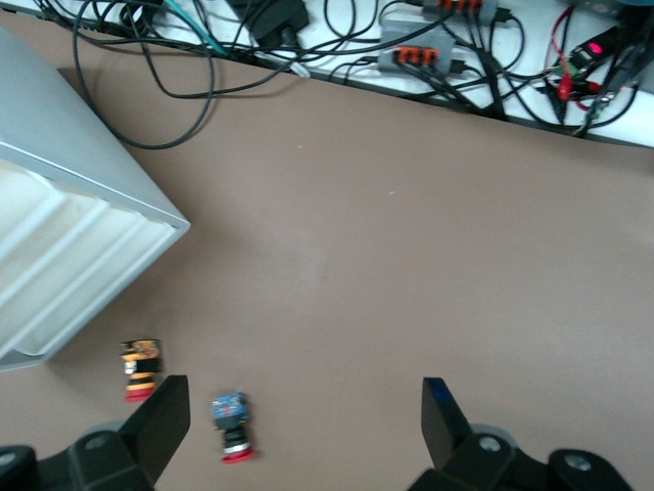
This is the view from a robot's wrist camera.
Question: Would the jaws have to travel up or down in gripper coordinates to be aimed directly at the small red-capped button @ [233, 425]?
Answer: down

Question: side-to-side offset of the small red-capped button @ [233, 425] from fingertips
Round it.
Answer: left 11 cm

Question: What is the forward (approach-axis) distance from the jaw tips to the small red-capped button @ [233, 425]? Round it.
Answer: approximately 30 cm

